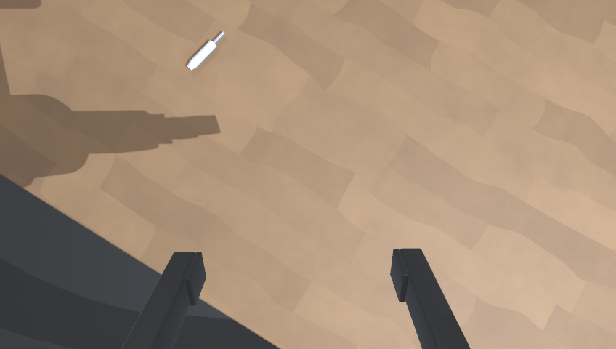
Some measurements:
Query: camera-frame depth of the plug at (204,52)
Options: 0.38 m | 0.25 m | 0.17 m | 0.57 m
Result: 0.38 m
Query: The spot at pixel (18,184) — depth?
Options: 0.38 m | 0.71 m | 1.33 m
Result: 0.38 m
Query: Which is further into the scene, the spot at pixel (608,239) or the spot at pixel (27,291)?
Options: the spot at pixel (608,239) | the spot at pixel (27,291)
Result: the spot at pixel (27,291)
